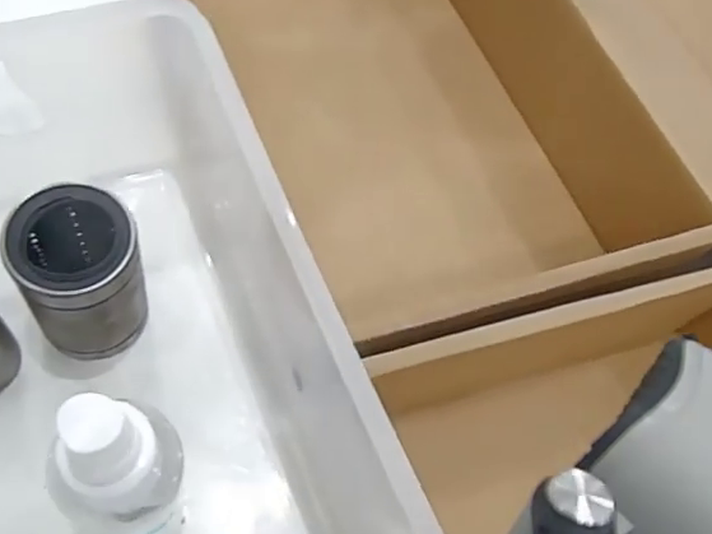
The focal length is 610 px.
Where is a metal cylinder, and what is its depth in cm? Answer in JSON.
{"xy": [68, 246], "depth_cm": 25.7}
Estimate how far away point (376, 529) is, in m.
0.20
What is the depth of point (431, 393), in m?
0.27
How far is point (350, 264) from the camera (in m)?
0.32
